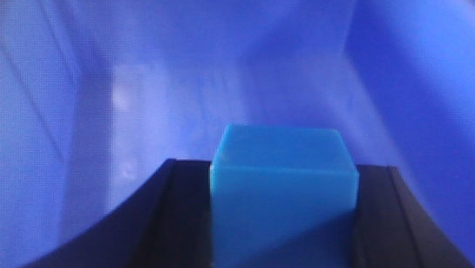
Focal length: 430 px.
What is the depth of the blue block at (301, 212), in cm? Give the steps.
Real size: about 3.1 cm
Edge pixels: (211, 209), (352, 214)
Size in pixels = sqrt((352 - 211)^2 + (214 - 209)^2) = 141 px
Depth = focal length * real size / size in pixels = 430 * 3.1 / 141 = 9.5 cm
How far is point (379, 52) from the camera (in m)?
0.434
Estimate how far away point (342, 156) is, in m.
0.104
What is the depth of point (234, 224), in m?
0.097
